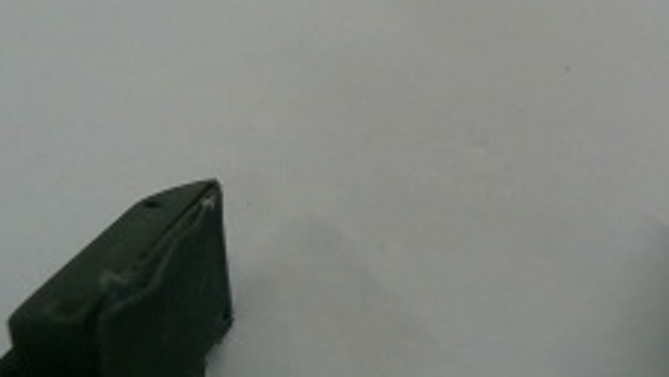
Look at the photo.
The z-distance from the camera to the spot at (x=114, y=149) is 12 cm.
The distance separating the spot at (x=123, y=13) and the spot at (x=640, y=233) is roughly 11 cm.
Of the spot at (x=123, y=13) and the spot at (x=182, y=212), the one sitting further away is the spot at (x=123, y=13).
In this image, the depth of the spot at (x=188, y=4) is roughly 14 cm.
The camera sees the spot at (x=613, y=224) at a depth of 11 cm.
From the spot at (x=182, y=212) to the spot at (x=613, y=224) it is 7 cm.
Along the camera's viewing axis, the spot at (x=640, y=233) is 10 cm out.
